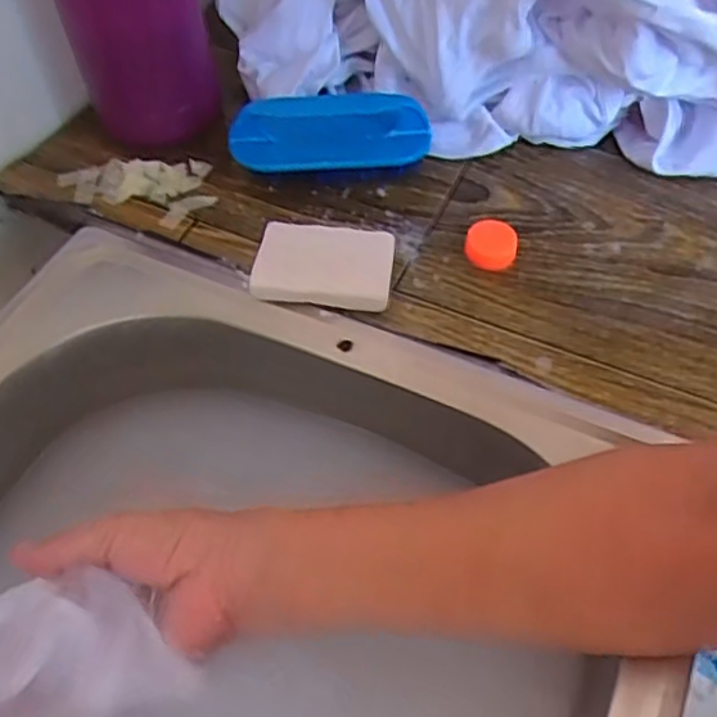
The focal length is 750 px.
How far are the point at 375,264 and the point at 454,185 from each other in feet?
0.34

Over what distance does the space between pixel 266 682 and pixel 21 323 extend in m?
0.24

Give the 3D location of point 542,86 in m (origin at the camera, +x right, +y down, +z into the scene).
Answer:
(0.117, -0.172, 0.478)

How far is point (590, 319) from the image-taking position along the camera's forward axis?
434mm

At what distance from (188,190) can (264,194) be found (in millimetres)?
52

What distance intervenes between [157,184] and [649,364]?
32.8cm

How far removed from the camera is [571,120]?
0.48m

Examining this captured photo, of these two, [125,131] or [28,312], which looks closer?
[28,312]

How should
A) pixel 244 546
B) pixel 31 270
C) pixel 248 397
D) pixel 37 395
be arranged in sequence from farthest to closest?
pixel 31 270 > pixel 248 397 > pixel 37 395 > pixel 244 546

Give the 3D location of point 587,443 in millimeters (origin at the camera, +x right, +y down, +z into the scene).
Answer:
(117, 44, 384)

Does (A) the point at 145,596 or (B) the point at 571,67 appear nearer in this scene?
(A) the point at 145,596

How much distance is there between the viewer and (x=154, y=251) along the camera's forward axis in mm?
466

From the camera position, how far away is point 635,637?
0.30m

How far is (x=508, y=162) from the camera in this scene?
1.674ft

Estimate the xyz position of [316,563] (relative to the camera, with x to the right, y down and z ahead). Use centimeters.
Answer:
(-1.9, 9.3, 34.3)

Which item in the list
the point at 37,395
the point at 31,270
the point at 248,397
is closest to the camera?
the point at 37,395

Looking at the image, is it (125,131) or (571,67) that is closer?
(571,67)

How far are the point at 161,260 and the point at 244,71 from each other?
6.14 inches

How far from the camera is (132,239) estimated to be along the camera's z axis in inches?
18.72

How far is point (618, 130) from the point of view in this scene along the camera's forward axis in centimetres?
52.4

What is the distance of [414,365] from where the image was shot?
0.41m

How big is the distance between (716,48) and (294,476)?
0.35 metres

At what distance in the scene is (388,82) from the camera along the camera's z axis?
518mm
